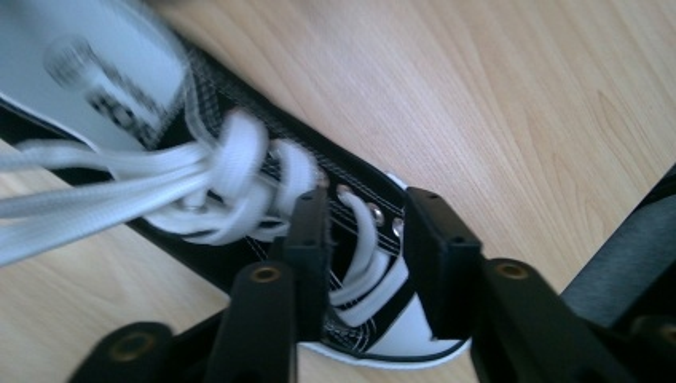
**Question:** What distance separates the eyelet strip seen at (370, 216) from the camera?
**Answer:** 18.4 centimetres

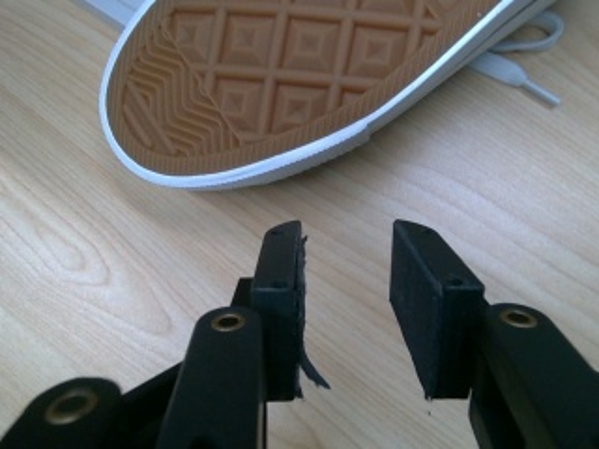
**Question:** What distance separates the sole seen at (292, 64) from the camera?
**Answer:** 14.7 centimetres

